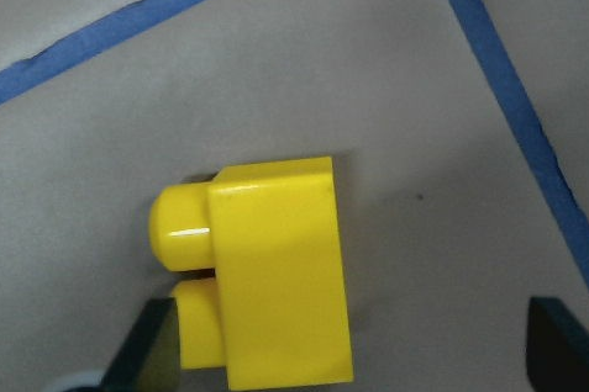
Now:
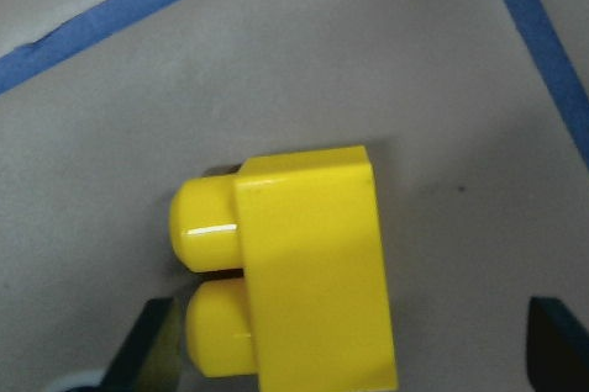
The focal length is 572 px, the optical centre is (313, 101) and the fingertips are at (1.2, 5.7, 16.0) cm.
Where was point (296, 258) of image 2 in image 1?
[263, 259]
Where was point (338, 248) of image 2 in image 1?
[301, 249]
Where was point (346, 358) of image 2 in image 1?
[307, 351]
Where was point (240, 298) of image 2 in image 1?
[211, 296]
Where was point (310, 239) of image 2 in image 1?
[276, 241]
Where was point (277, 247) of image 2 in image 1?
[245, 248]
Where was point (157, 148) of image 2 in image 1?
[141, 157]
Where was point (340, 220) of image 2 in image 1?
[303, 223]
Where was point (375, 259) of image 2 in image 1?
[335, 260]
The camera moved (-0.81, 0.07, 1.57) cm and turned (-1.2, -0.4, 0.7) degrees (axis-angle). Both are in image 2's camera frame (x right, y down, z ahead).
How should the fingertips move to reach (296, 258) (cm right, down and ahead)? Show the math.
In image 1: (263, 259)
Lens distortion: small
With the camera's turn undone = (263, 259) rotated by (1.2, 0.4, -0.7) degrees = (269, 247)
Parallax in x = 269 - 296 = -27 px
Pixels from centre = 269 - 313 = -44 px
Depth = (focal length · move right - pixels from centre · move ahead) / parallax = (572 · (-0.81) - (-44) · 1.57) / (-27) = (-463.32 - (-69.08)) / (-27) = -394.24 / (-27) = 14.6 cm
Right of the camera = (x - centre x) · depth / focal length = (296 - 313) · 14.6 / 572 = -0.4 cm
Down from the camera = (y - centre y) · depth / focal length = (258 - 101) · 14.6 / 572 = 4.0 cm
From the fingertips = (right, down, depth) - fingertips = (-0.4, 4.0, 14.6) - (1.2, 5.7, 16.0) = (-1.6, -1.7, -1.4) cm
Would closing now pinch that exact spot? no
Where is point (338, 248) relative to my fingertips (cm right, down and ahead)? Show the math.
In image 1: (301, 249)
Lens distortion: small
With the camera's turn undone = (301, 249) rotated by (1.2, 0.4, -0.7) degrees = (307, 236)
Parallax in x = 307 - 338 = -31 px
Pixels from centre = 307 - 313 = -6 px
Depth = (focal length · move right - pixels from centre · move ahead) / parallax = (572 · (-0.81) - (-6) · 1.57) / (-31) = (-463.32 - (-9.42)) / (-31) = -453.9 / (-31) = 14.6 cm
Right of the camera = (x - centre x) · depth / focal length = (338 - 313) · 14.6 / 572 = 0.6 cm
Down from the camera = (y - centre y) · depth / focal length = (248 - 101) · 14.6 / 572 = 3.8 cm
From the fingertips = (right, down, depth) - fingertips = (0.6, 3.8, 14.6) - (1.2, 5.7, 16.0) = (-0.6, -1.9, -1.4) cm
Would closing now pinch that exact spot? no
